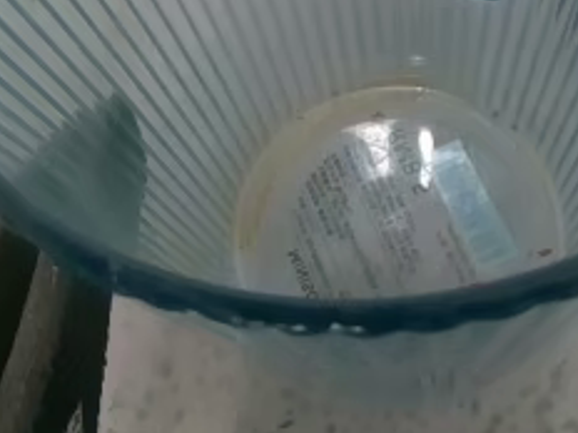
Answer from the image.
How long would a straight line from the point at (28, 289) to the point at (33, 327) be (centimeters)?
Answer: 0.7 centimetres.
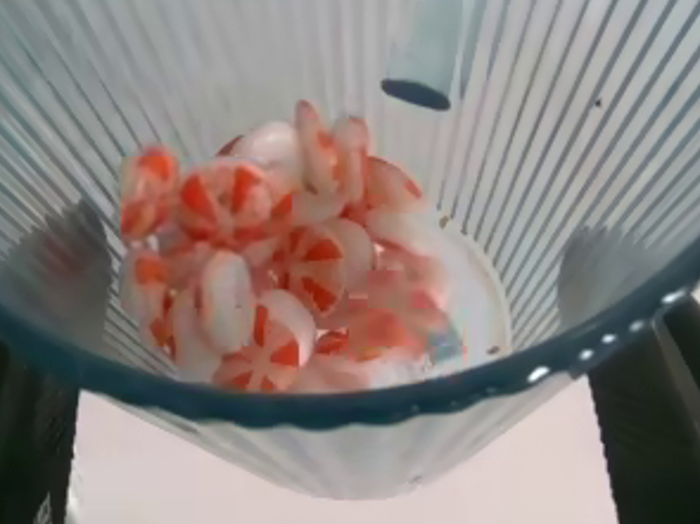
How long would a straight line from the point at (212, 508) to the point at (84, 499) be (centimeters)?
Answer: 10.2 centimetres.
